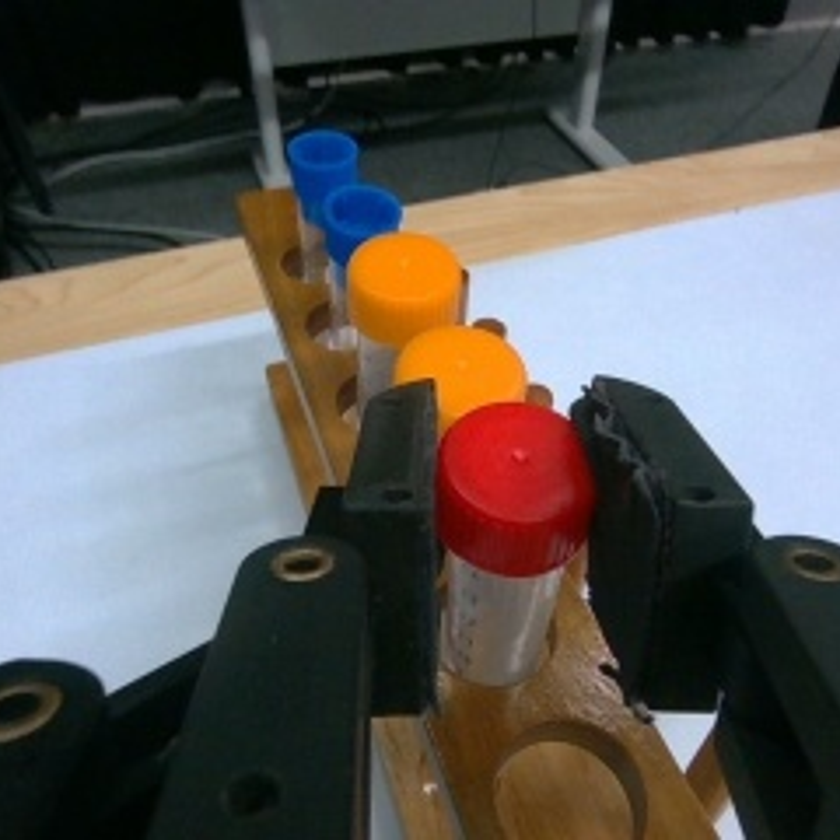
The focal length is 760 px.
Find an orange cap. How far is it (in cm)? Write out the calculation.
Position in the image: (400, 264)
Edges: (348, 288), (460, 288)
Size in the image = 460 − 348 = 112 px
Actual size ≈ 2.0 cm
Distance from the camera = focal length × actual size ÷ size in the image = 760 × 2.0 ÷ 112 = 13.6 cm
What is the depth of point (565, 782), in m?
0.116
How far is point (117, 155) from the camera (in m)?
1.727
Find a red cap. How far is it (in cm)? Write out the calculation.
Position in the image: (516, 491)
Edges: (516, 404), (516, 575)
Size in the image = 575 − 404 = 171 px
Actual size ≈ 2.0 cm
Distance from the camera = focal length × actual size ÷ size in the image = 760 × 2.0 ÷ 171 = 8.9 cm
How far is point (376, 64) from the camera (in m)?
2.048
